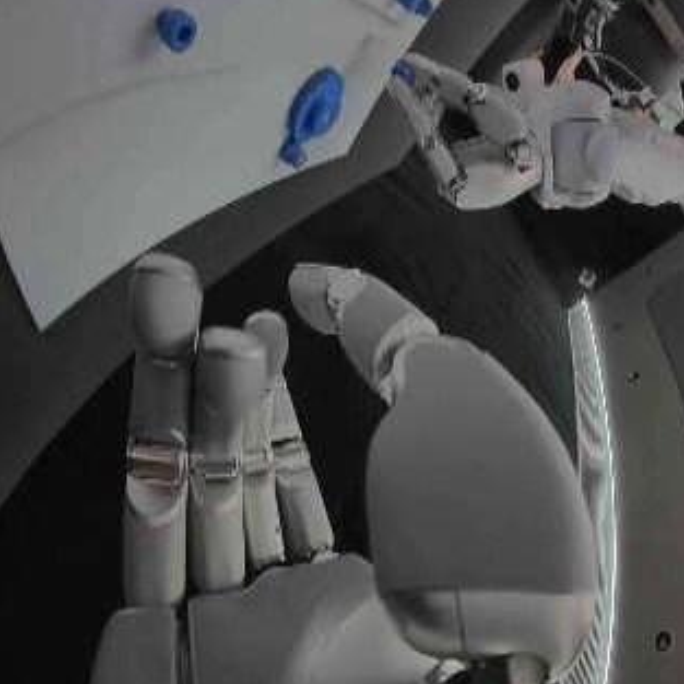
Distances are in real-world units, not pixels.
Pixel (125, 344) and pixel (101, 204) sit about 171 mm from each other.
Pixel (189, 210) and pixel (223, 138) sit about 55 mm from each other.
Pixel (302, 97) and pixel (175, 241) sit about 144 mm from each other.
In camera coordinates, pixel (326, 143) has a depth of 339 mm.
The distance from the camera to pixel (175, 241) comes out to 229 mm.
